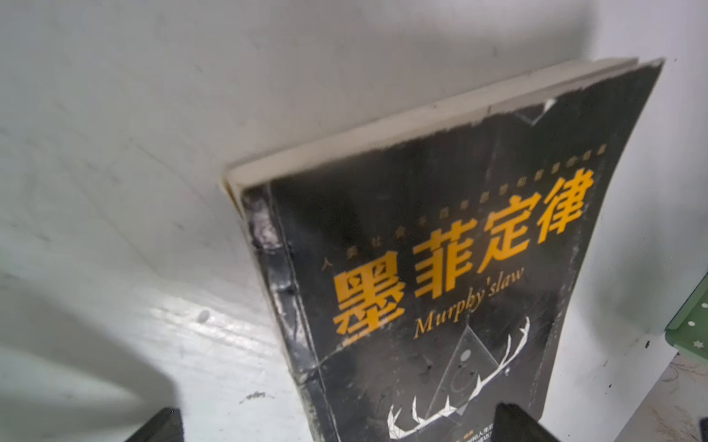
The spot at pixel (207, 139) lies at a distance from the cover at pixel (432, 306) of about 8.8 centimetres.
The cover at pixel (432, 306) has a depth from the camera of 11.5 centimetres.
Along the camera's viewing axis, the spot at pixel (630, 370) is 41.1 centimetres out.
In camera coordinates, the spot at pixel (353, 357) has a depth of 10.4 centimetres.
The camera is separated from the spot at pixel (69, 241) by 6.9 centimetres.
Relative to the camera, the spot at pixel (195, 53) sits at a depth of 7.1 centimetres.
